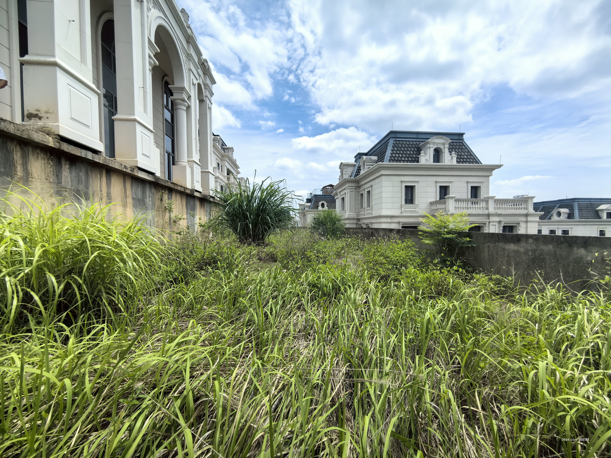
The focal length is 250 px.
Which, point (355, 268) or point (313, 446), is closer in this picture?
point (313, 446)

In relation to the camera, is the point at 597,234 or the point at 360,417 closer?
the point at 360,417

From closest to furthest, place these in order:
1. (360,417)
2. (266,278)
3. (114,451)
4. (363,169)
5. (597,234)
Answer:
(114,451)
(360,417)
(266,278)
(363,169)
(597,234)

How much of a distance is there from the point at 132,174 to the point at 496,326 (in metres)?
5.71

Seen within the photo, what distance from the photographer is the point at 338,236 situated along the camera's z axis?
13.7m

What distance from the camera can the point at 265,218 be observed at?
5977mm

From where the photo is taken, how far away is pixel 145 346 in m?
1.56

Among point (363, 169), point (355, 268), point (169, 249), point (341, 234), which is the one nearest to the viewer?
point (169, 249)

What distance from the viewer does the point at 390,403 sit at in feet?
5.31

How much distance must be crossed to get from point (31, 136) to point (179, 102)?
7365mm

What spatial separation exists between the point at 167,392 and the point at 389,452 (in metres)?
1.29

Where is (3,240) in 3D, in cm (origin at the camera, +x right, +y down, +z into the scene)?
(-205, 8, 168)

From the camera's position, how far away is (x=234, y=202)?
6016mm

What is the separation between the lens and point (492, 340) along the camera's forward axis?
78.8 inches

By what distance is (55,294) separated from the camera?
183 centimetres

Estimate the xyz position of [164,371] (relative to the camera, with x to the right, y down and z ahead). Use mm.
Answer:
(-815, 825, 1438)

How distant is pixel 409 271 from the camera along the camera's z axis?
12.4 ft

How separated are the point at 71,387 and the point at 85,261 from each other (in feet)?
4.06

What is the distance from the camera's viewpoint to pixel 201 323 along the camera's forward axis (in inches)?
85.4

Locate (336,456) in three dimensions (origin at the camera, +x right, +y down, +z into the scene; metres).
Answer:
(0.15, 1.07, 1.17)

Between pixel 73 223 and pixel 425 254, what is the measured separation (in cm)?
740

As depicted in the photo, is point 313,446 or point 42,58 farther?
point 42,58

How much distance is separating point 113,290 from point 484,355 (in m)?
2.95
